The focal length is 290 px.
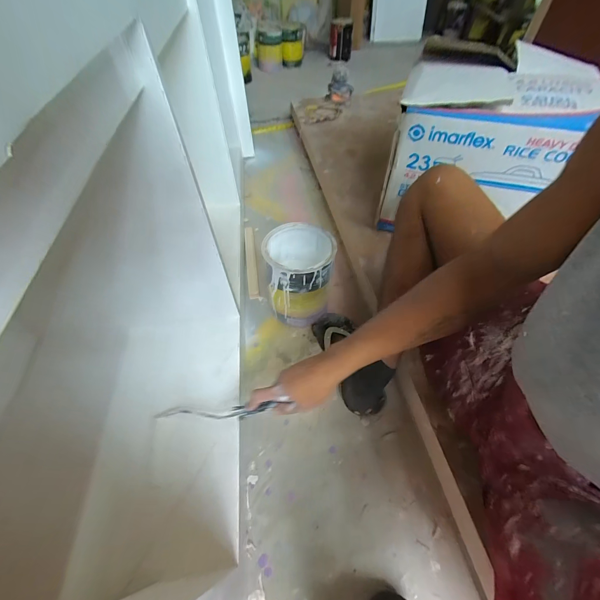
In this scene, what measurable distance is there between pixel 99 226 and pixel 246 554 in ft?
1.923

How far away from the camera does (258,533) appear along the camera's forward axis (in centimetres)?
49.2

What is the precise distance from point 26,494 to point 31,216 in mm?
442

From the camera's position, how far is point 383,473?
0.543m

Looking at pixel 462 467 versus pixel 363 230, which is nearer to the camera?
pixel 462 467

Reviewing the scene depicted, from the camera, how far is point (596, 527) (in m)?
0.270

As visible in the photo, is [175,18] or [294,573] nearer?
[294,573]

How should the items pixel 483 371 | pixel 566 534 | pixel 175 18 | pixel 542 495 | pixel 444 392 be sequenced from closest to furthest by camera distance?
pixel 566 534
pixel 542 495
pixel 483 371
pixel 444 392
pixel 175 18

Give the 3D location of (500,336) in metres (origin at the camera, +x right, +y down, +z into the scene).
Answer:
(0.313, 0.057, 0.449)

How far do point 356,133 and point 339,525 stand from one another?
127.6 cm

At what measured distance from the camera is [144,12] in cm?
65.5

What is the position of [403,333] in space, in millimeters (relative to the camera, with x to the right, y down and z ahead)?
(151, 50, 419)

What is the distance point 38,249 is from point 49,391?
10.22 inches

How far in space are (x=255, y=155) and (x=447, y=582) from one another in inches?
56.01

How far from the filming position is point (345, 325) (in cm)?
71.5

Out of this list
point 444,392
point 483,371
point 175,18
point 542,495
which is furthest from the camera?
point 175,18

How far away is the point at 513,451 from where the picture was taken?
367mm

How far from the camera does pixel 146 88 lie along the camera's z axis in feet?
1.031

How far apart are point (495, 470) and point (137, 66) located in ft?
2.133

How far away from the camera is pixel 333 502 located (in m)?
0.519

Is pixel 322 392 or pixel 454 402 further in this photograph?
pixel 454 402

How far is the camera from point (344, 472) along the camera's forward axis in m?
0.546

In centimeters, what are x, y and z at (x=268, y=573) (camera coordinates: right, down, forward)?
(-5.0, 44.2, 46.4)
